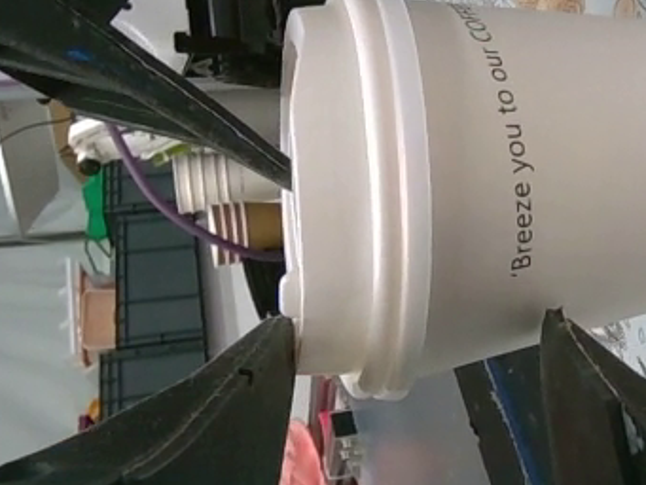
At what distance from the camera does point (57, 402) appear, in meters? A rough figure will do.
2.83 m

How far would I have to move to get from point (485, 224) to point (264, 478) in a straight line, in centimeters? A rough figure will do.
6 cm

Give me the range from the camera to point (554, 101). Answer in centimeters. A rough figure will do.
14 cm

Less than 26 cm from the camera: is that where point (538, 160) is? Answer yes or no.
yes

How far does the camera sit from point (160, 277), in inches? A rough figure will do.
112 in

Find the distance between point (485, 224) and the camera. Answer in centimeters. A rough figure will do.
13 cm

